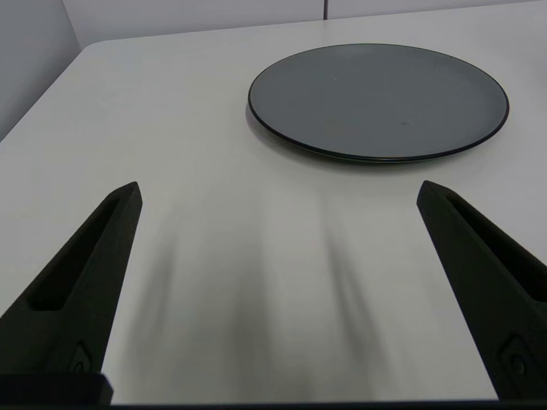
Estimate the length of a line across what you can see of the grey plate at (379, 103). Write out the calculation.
Real size ≈ 22.2 cm
Edges: (248, 97), (508, 107)
Apparent size = √((508 − 248)² + (107 − 97)²) = 260 px
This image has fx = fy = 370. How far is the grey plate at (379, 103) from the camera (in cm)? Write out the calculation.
Distance = focal length × real size / apparent size = 370 × 22.2 / 260 = 31.6 cm
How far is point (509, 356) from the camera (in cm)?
7.9
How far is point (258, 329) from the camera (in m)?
0.195
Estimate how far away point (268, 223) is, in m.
0.253
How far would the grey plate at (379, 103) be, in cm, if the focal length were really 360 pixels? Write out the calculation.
Distance = focal length × real size / apparent size = 360 × 22.2 / 260 = 30.7 cm
